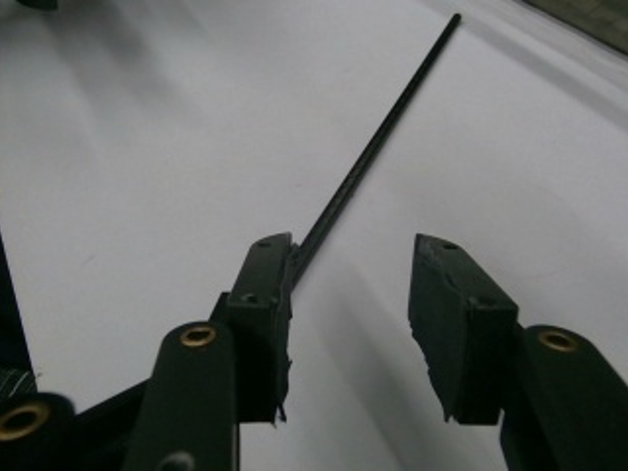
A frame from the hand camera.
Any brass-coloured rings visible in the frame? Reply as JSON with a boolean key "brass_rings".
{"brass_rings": true}

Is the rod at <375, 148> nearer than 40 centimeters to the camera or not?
yes

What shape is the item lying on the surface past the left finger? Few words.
long, thin and straight

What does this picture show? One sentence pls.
An open black two-jaw gripper over a white surface, with a thin black rod lying diagonally beyond the left jaw.

